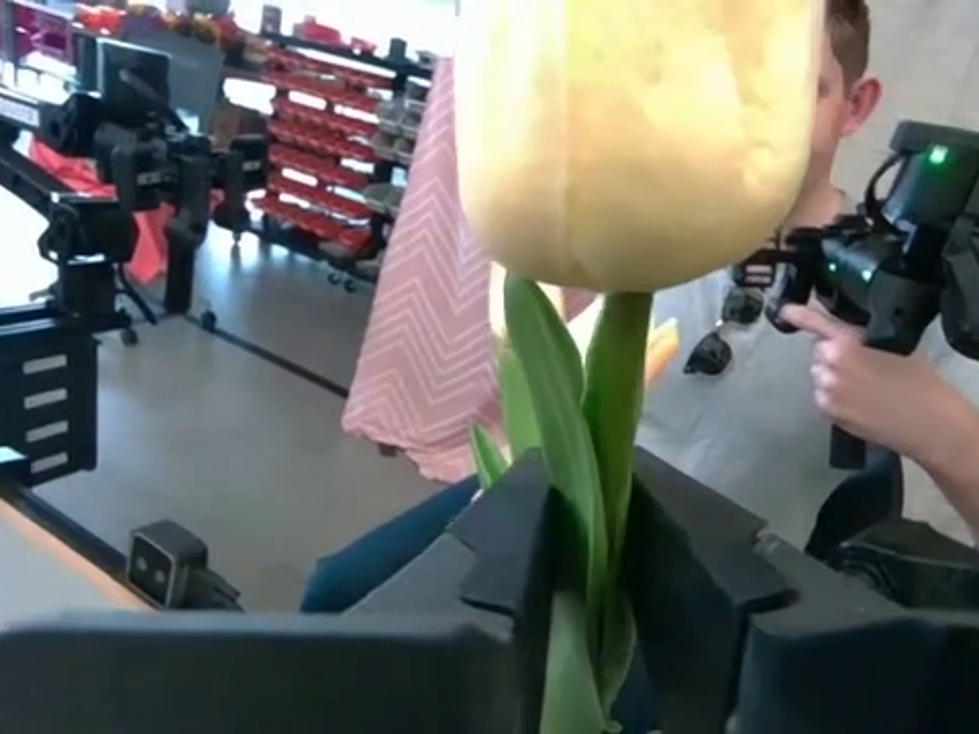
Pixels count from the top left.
Sorting items by how far they are from the camera, farthest first, does the hand-held controller at (908,257) come after the cream tulip at (643,123)?
1. yes
2. no

2

If a depth cutoff kept only the closer of the cream tulip at (643,123) and the hand-held controller at (908,257), would the cream tulip at (643,123) be cut out?
1. yes
2. no

2

Shifting my gaze from the cream tulip at (643,123) to the hand-held controller at (908,257) in this shot, do my eyes move right or left?
1. right
2. left

1

Panning which way, right or left, would be a mistake if you want the cream tulip at (643,123) centred in the shot?
1. right
2. left

2

If I slice the image with a vertical cut through the gripper, which piece, right or left, would contain the hand-held controller at (908,257)?
1. left
2. right

2

